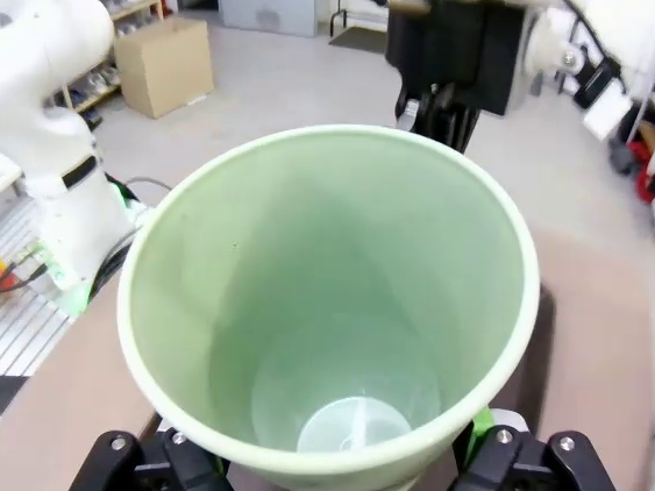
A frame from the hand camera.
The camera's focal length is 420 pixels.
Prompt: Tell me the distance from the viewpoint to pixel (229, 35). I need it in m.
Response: about 3.48 m

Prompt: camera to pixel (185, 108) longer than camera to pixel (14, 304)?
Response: yes

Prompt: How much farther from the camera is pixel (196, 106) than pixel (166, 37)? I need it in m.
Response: about 0.34 m

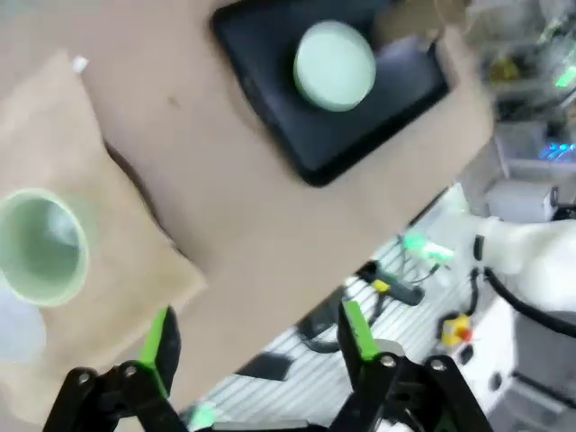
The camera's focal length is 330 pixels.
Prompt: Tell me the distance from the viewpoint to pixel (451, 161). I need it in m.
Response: about 0.58 m

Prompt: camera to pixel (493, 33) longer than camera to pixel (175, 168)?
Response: yes

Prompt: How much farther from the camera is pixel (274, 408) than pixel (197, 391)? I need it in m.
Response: about 0.23 m

